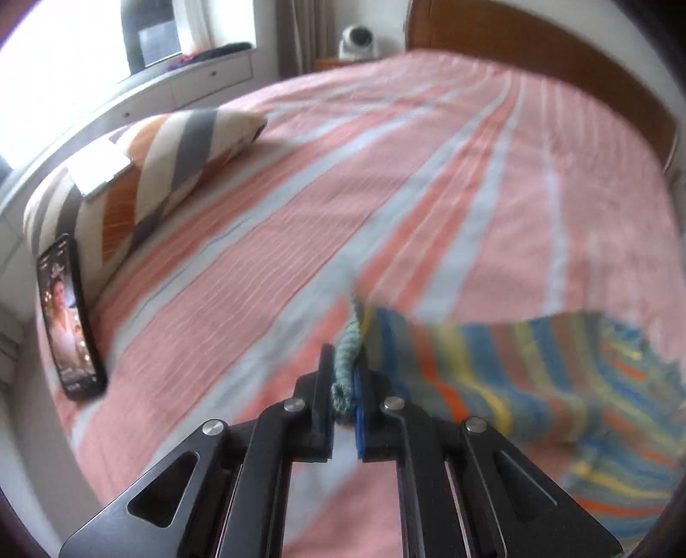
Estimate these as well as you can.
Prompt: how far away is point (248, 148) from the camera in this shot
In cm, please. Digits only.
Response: 33.2

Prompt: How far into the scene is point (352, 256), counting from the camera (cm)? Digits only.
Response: 22.1

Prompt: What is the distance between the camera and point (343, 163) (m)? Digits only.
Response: 0.303

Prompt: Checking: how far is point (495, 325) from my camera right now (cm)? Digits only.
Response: 18.6

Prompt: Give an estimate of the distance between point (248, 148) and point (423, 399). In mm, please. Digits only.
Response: 375

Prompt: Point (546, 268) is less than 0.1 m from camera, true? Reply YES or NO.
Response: NO

